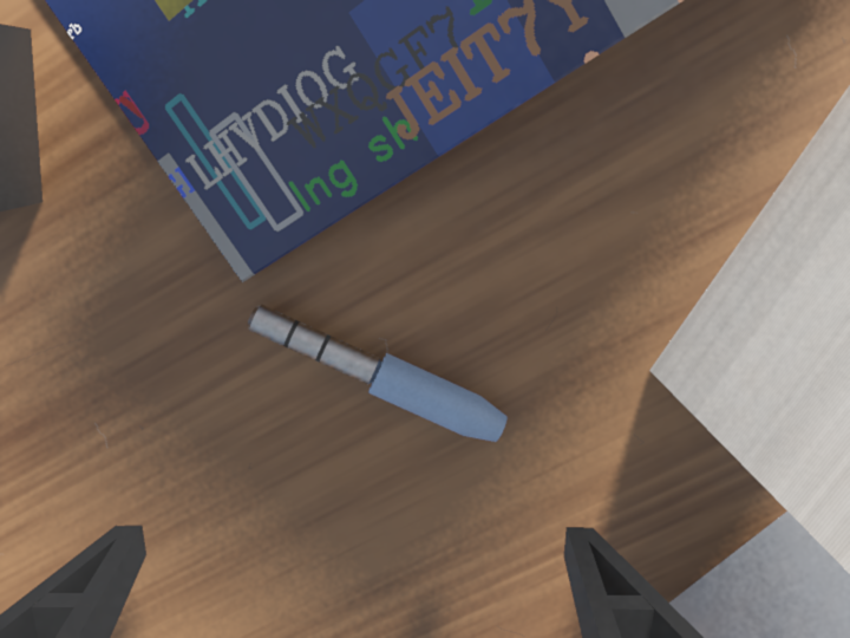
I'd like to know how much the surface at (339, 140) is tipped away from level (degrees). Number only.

14

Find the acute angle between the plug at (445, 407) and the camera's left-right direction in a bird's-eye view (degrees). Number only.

25

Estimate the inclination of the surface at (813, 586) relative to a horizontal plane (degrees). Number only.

90

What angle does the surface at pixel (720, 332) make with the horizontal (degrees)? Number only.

75

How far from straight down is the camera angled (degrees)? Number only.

15

